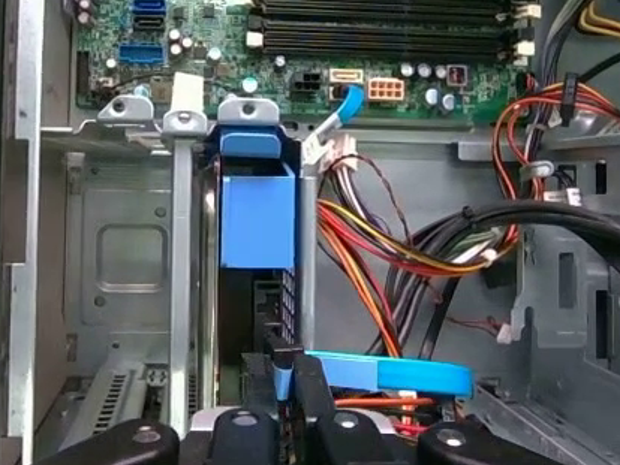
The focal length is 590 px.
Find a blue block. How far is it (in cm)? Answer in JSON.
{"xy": [256, 202], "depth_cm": 16.8}
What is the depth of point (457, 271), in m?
0.264
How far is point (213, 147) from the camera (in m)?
0.175
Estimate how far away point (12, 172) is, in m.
0.152
